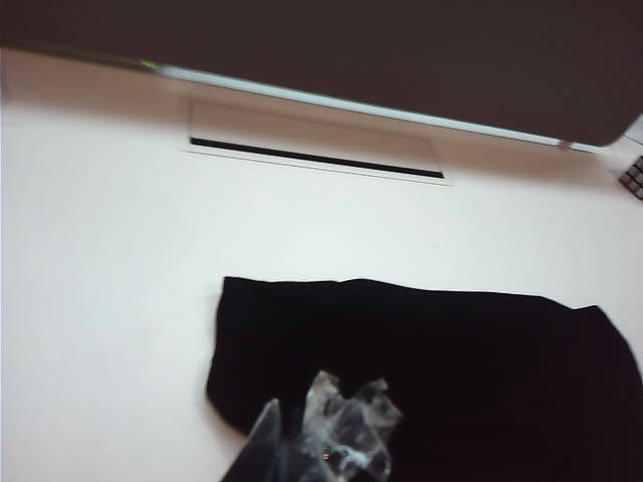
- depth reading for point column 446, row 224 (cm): 63
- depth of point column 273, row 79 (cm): 69
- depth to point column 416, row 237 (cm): 59
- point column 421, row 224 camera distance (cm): 61
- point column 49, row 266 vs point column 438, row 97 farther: point column 438, row 97
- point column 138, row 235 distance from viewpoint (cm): 46
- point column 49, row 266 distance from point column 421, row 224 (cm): 43
